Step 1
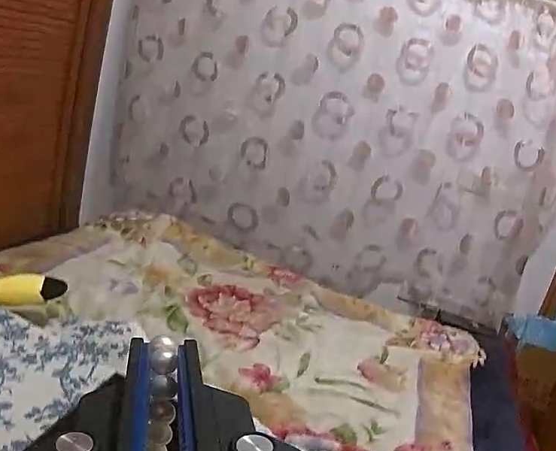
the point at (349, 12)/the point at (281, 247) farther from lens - the point at (281, 247)
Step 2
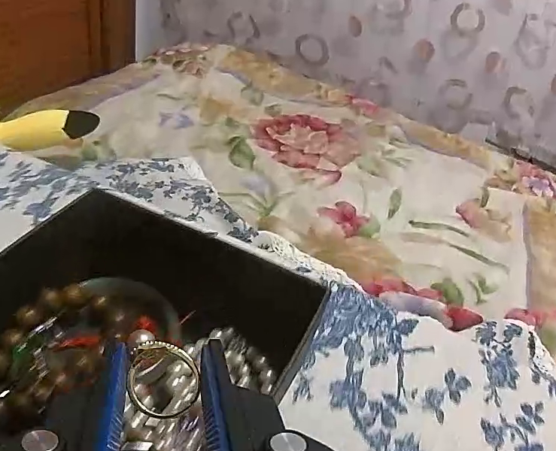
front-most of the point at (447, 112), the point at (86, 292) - the point at (86, 292)
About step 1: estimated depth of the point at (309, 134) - 7.0 ft
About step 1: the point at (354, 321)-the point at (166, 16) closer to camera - the point at (354, 321)
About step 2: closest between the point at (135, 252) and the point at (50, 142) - the point at (135, 252)
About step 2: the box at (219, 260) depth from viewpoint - 0.7 ft
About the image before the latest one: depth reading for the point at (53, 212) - 4.6 ft
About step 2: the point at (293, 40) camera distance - 6.5 ft
